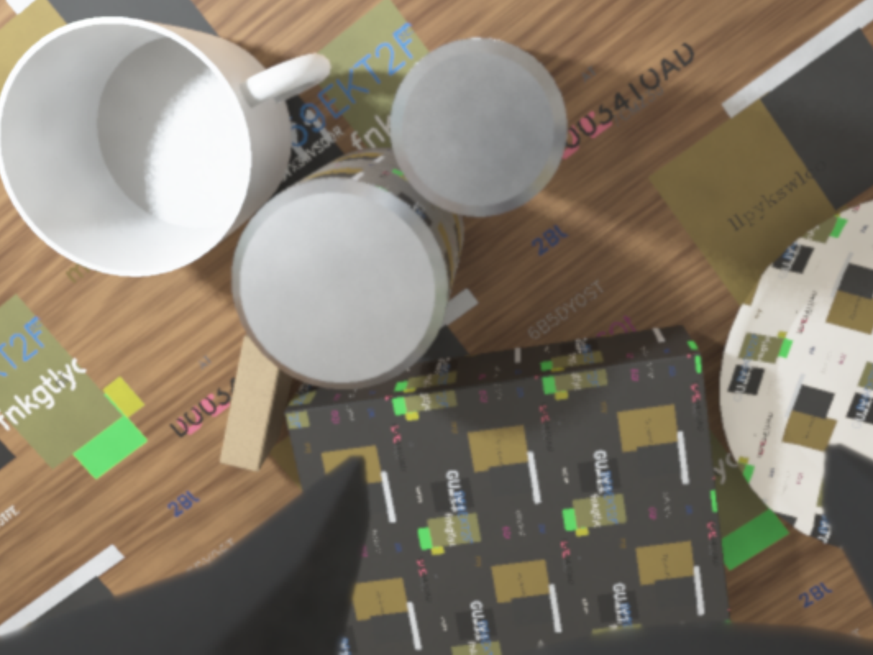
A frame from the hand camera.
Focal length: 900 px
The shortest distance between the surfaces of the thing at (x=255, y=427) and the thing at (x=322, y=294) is 21mm.
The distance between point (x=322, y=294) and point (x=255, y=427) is 116mm.
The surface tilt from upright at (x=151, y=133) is 90 deg.
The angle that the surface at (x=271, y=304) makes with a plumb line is 90 deg.
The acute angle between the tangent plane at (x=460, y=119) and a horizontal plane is 0 deg.
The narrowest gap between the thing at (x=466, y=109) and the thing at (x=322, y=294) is 10mm.
